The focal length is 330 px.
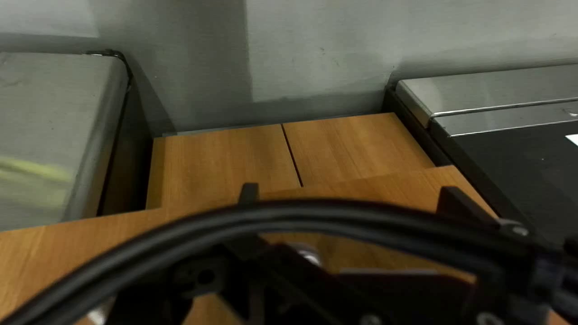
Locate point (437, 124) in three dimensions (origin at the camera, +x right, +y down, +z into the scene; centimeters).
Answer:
(37.3, -9.7, 83.2)

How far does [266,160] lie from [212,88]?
0.280 m

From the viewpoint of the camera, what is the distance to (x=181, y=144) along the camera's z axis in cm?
88.9

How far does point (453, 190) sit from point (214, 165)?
2.373ft

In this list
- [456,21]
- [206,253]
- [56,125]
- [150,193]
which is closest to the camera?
[206,253]

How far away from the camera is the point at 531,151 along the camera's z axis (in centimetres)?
75.5

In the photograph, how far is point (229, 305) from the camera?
0.361 ft

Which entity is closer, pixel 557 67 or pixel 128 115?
pixel 128 115

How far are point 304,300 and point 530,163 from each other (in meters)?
0.835

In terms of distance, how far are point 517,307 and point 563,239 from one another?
668 millimetres

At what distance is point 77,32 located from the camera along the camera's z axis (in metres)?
0.776

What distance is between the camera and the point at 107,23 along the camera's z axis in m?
0.776

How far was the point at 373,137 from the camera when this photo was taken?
902mm

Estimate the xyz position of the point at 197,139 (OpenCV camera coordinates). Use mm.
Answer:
(-253, -63, 906)

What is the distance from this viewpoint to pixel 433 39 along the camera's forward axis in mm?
995

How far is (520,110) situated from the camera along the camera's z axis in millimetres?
882

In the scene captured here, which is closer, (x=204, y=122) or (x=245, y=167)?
(x=245, y=167)

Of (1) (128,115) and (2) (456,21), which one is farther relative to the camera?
(2) (456,21)

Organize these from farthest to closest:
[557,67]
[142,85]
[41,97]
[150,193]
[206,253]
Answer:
[557,67] → [142,85] → [150,193] → [41,97] → [206,253]

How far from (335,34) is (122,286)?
3.059 ft

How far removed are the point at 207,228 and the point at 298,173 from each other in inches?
28.01

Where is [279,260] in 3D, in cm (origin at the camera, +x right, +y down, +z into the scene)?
(-0.3, 2.7, 9.1)

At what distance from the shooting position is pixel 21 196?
44.5 cm
